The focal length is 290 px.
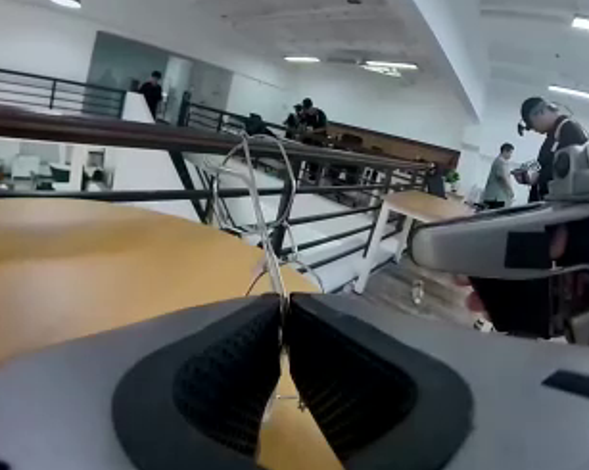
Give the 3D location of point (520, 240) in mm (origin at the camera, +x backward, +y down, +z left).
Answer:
(-143, 10, -125)

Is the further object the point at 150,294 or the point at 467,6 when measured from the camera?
the point at 467,6

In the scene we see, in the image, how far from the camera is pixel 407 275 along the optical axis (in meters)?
2.715

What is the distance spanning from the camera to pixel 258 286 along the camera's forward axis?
2.075 ft

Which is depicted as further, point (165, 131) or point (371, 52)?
point (371, 52)

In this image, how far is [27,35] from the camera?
3077 millimetres

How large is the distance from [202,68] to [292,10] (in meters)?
2.646

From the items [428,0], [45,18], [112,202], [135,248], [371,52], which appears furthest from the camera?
[371,52]

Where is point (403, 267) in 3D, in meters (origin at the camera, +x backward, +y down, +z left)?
(-2.876, 0.350, -1.075)

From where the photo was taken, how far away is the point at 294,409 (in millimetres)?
388

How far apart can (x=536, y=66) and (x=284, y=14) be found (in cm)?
522.5

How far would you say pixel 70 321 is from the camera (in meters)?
0.379

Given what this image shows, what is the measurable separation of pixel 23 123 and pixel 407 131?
6.421 metres

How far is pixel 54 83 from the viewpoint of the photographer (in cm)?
376.9

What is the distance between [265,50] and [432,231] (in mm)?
7555

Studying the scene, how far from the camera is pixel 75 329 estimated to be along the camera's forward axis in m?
0.373

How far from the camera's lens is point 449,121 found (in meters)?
5.433

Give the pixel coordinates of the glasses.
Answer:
(254,190)
